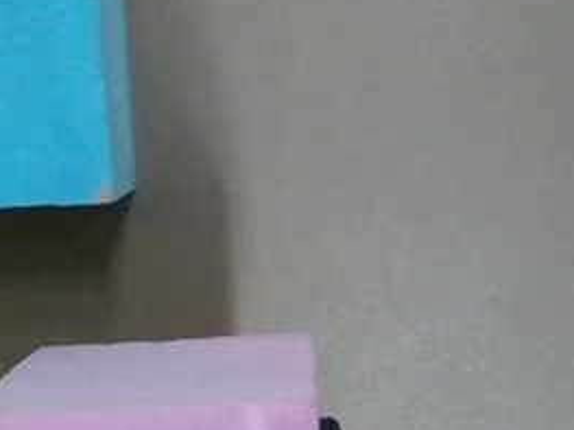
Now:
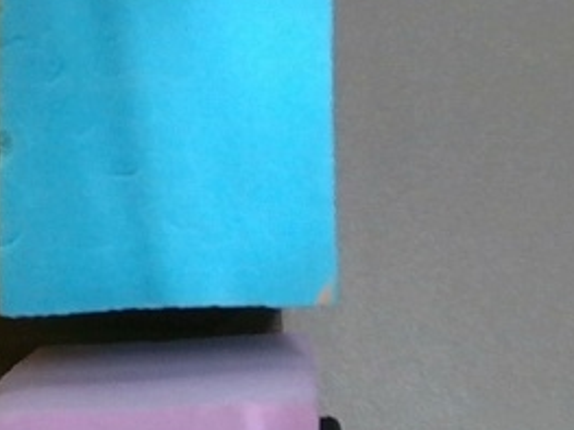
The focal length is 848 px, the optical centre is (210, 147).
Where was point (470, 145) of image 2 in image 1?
[286, 67]
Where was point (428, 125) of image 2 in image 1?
[249, 53]
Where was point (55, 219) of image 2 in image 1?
out of view
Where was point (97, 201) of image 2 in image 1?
out of view
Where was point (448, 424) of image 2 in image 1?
[278, 307]
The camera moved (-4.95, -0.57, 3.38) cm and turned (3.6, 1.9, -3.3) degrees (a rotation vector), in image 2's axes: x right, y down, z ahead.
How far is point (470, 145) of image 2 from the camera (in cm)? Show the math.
Match in image 1: (286, 67)
Lens distortion: small
Without the rotation = (286, 67) rotated by (-3.6, -1.9, 3.3) degrees = (260, 124)
Shift in x = 260 - 470 = -210 px
Pixels from centre = 260 - 210 = 50 px
Depth = (focal length * move right - pixels from centre * move ahead) / shift = (848 * (-4.95) - 50 * 3.38) / (-210) = (-4197.6 - 169) / (-210) = -4366.6 / (-210) = 20.8 cm
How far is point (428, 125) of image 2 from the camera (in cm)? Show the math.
Match in image 1: (249, 53)
Lens distortion: small
Without the rotation = (249, 53) rotated by (-3.6, -1.9, 3.3) degrees = (225, 108)
Shift in x = 225 - 428 = -203 px
Pixels from centre = 225 - 210 = 15 px
Depth = (focal length * move right - pixels from centre * move ahead) / shift = (848 * (-4.95) - 15 * 3.38) / (-203) = (-4197.6 - 50.7) / (-203) = -4248.3 / (-203) = 20.9 cm
